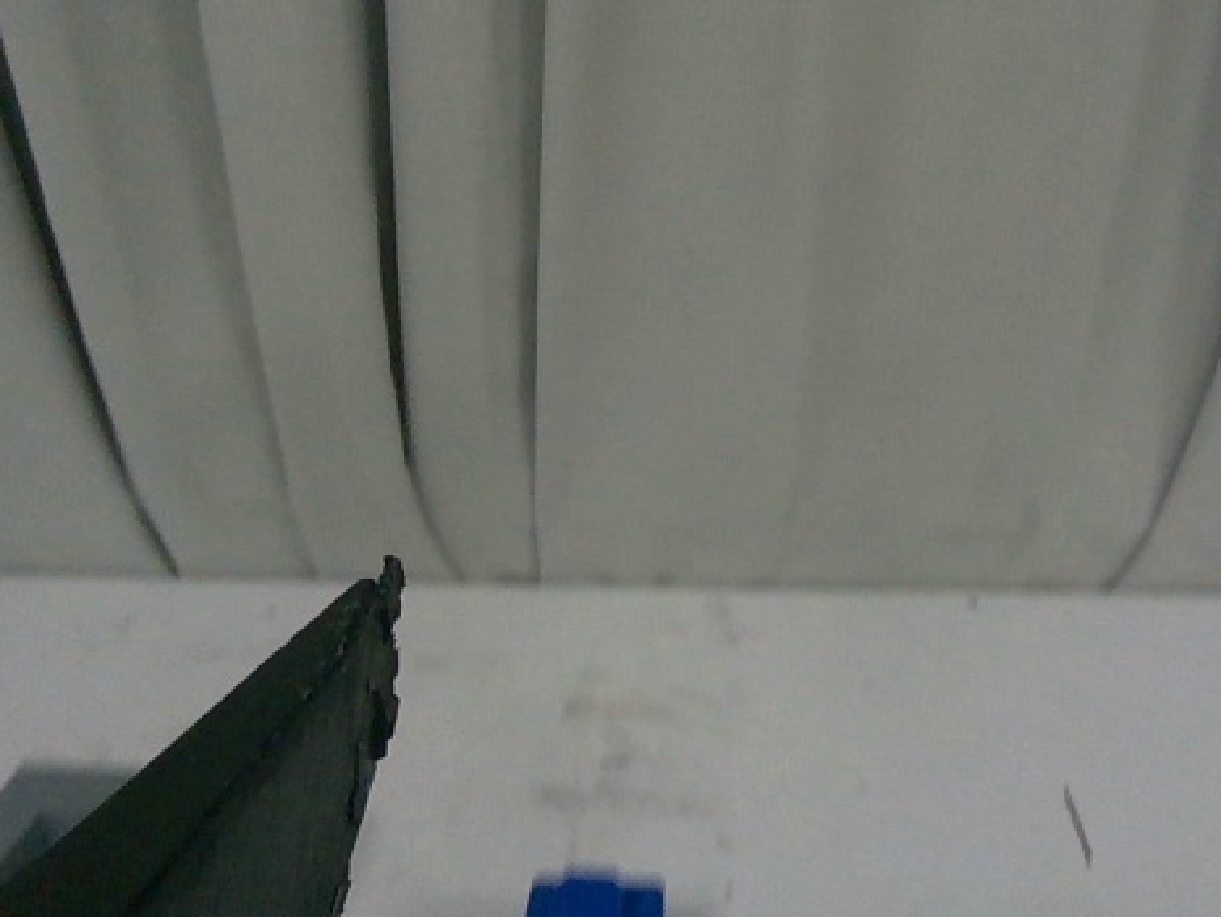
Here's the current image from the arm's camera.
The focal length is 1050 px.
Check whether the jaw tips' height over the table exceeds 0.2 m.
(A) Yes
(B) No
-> A
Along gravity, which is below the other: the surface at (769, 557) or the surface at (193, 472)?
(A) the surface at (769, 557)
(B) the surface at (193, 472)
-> A
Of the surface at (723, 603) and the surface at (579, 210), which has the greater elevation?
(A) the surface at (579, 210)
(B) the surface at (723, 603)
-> A
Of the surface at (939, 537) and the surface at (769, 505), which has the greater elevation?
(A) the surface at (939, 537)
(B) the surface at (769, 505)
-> B
